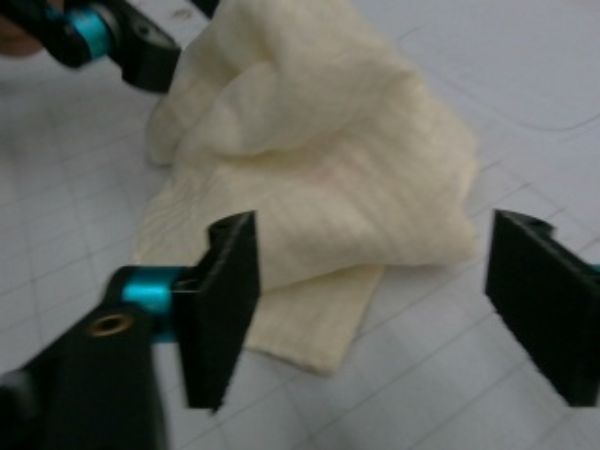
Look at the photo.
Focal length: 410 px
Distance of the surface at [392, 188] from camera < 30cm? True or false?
true
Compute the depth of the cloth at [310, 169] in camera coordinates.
15.7cm
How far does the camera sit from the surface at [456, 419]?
12.5cm
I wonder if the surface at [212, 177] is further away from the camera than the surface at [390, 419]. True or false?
true
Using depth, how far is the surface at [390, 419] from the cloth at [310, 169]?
9.2cm
